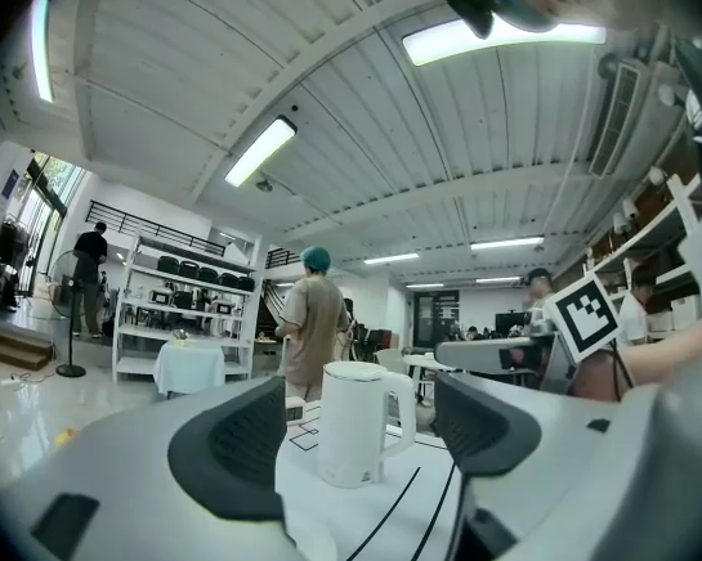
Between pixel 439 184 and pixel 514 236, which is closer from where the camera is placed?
pixel 439 184

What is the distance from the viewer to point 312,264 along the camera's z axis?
1.31 metres

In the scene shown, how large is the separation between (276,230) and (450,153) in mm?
3297

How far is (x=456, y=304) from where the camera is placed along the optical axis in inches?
190.14

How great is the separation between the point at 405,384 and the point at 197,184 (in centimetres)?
324.2

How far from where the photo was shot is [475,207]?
2417 millimetres

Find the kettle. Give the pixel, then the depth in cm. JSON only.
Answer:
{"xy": [356, 421], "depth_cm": 29.2}

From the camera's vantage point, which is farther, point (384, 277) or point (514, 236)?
point (384, 277)

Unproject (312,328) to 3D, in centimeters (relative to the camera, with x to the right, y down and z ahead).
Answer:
(-23.5, 29.0, 114.3)

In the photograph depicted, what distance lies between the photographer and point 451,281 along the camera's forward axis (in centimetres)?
478.5

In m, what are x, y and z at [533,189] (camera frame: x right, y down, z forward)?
(2.310, -1.199, 1.758)

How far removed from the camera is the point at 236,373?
2642 mm

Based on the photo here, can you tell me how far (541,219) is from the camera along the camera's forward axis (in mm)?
2218

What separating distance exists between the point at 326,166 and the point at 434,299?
4410mm

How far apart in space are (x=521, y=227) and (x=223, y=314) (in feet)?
16.42

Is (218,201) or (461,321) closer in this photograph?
(218,201)

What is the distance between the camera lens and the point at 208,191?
2.56m

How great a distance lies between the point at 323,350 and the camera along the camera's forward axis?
3.916ft
